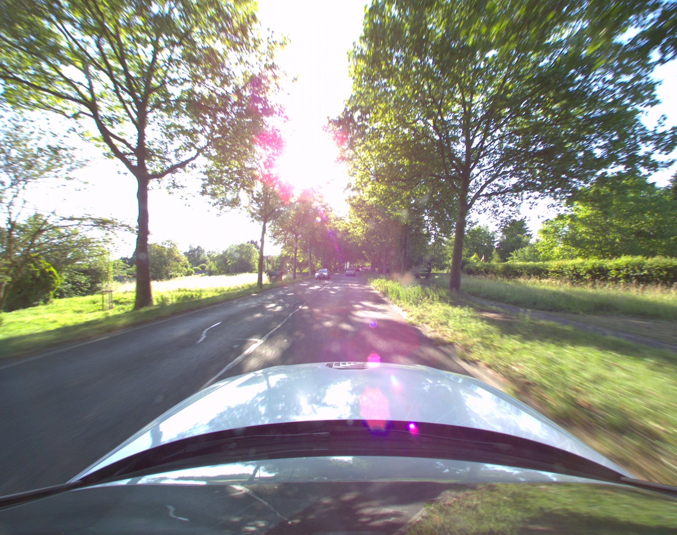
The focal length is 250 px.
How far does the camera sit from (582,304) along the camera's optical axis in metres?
14.1

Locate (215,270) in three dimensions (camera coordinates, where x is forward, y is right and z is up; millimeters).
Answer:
(77363, -39107, -1401)

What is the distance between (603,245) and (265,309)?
29.1 metres

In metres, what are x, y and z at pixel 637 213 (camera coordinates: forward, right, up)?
(20.51, 23.86, 4.20)

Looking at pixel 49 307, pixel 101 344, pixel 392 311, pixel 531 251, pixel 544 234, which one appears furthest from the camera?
pixel 531 251

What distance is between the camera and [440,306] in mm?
8868

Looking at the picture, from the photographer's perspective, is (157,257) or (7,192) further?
(157,257)

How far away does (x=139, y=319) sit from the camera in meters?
7.11

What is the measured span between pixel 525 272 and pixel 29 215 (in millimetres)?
38128

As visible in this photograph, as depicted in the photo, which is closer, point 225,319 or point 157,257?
point 225,319

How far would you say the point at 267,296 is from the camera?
1422 centimetres

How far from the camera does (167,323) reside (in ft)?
23.2

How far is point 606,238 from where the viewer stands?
2262 cm

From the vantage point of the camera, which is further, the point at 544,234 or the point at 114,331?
the point at 544,234

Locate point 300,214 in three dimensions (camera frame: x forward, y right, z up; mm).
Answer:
(31288, -5326, 6265)

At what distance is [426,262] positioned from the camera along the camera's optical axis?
5356 centimetres

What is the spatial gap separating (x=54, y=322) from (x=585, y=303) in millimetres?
29210

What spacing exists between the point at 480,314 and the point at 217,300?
34.1ft

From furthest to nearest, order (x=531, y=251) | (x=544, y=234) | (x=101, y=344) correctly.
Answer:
(x=531, y=251)
(x=544, y=234)
(x=101, y=344)

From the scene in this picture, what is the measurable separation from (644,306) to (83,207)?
28.8 meters

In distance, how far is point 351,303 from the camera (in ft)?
36.3

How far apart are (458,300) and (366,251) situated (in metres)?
51.6

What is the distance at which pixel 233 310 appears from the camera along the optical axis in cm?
929
